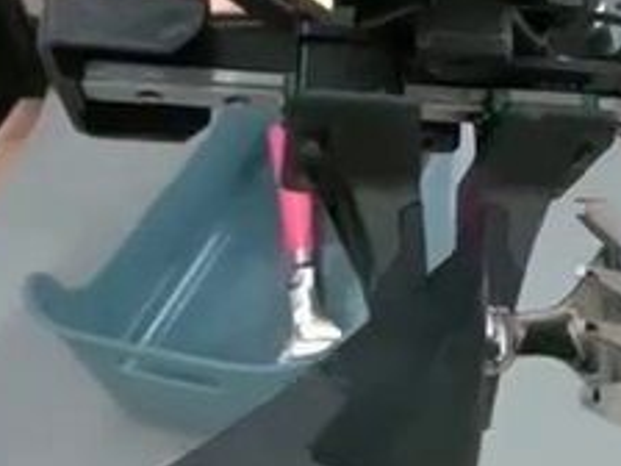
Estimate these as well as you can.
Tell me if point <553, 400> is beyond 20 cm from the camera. yes
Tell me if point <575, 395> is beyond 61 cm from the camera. no
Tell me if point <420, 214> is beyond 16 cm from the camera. yes
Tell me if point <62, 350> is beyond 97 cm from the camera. no
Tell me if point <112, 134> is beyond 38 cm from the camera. no
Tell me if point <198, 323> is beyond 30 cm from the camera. yes
